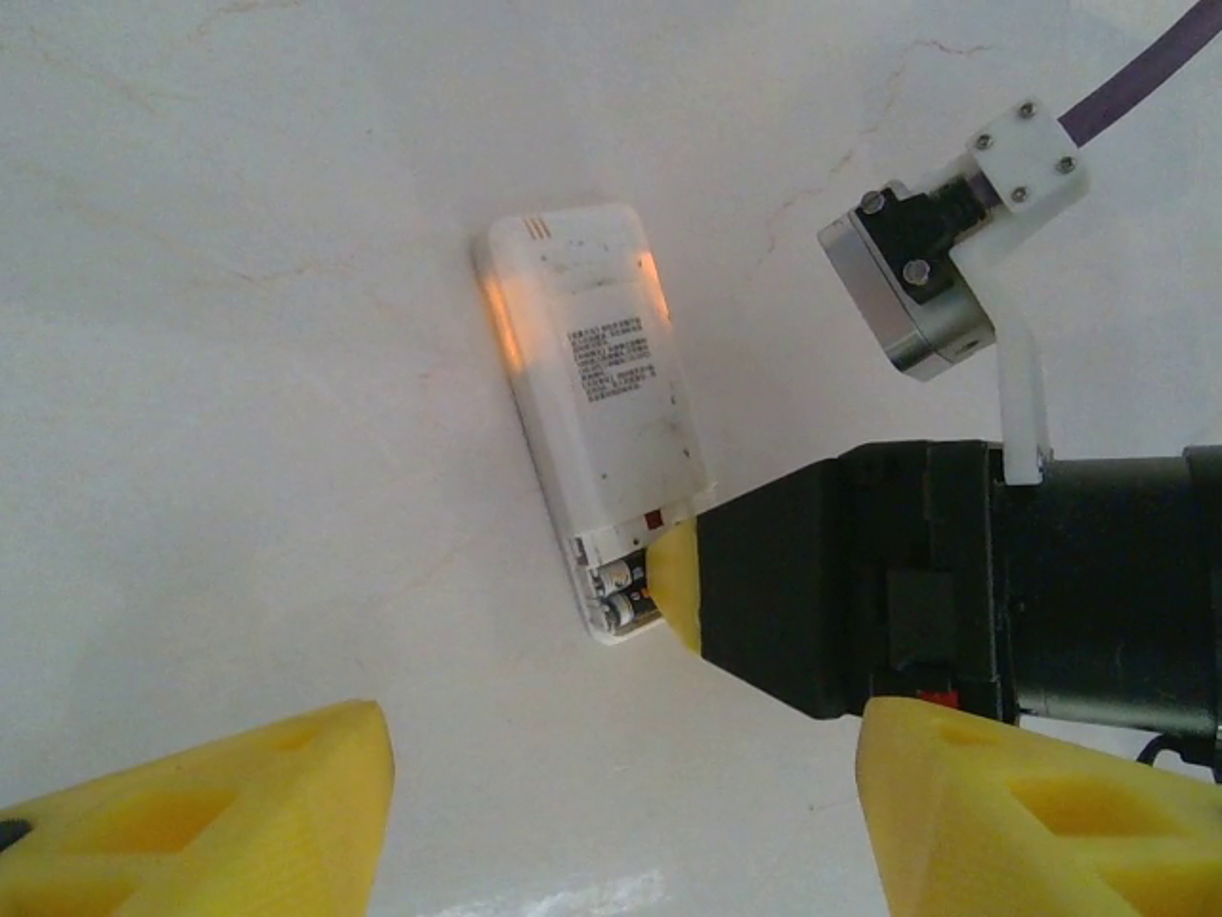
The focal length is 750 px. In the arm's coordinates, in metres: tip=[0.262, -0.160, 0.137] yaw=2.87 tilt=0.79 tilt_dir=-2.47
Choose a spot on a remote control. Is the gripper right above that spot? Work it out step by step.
Remote control: pixel (602, 402)
Where the gripper would land: (386, 658)
Offset right in the image ≈ 0.054 m
Offset up in the image ≈ 0.071 m
Image right, in the arm's axes = (cos(yaw), sin(yaw)) = (cos(2.87), sin(2.87)) = (-0.963, 0.268)
Image up, in the arm's axes = (-sin(yaw), cos(yaw)) = (-0.268, -0.963)
Move = offset right × image right + offset up × image up = 0.054 × (-0.963, 0.268) + 0.071 × (-0.268, -0.963) = (-0.071, -0.054) m
Target = tip + move = (0.262, -0.160) + (-0.071, -0.054) = (0.191, -0.214) m
Distance to move = √((-0.071)² + (-0.054)²) = 0.089 m
Lined up (within 0.02 m)? 0.089 ≥ 0.02, so no
